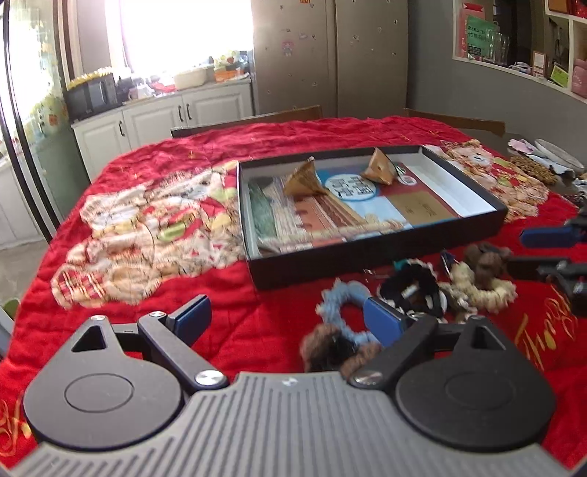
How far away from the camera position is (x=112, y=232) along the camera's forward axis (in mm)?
328

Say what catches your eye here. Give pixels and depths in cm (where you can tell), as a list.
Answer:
- black box (367, 257): 24.8 cm
- blue tie (343, 301)

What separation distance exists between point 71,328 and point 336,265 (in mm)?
279

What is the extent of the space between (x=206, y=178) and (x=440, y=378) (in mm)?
440

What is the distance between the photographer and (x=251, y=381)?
0.059 meters

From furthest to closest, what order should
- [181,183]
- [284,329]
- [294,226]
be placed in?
[181,183], [294,226], [284,329]

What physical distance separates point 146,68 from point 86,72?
1.800 feet

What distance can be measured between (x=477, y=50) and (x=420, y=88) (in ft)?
1.710

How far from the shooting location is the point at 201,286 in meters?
0.252

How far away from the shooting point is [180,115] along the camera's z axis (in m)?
1.597

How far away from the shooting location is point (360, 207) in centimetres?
33.9

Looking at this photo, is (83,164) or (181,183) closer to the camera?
(181,183)

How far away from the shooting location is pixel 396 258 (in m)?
0.258

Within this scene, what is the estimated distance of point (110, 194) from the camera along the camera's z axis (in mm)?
422

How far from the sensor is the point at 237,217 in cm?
33.8

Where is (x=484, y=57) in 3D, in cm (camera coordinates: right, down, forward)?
(92.7, -83.7, 84.3)

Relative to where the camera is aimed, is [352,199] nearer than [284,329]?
No

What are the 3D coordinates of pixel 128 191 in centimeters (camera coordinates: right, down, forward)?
(-28.8, -7.3, 42.1)
